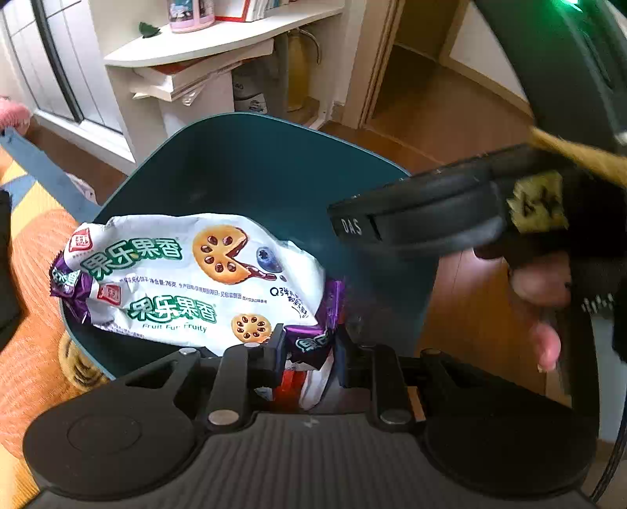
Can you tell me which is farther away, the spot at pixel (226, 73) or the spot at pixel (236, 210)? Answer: spot at pixel (226, 73)
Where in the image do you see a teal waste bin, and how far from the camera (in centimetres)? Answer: (255, 165), 26.6 cm
